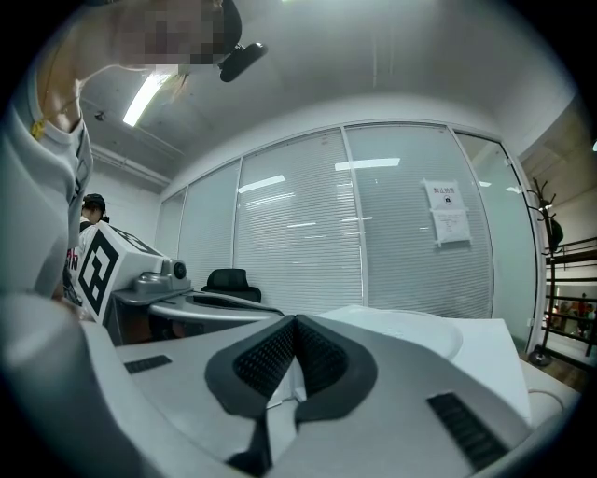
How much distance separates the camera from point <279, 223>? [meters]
1.073 m.
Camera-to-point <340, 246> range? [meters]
0.920 m.
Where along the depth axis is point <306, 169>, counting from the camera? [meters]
1.065 m.
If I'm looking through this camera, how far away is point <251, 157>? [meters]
1.279 m.
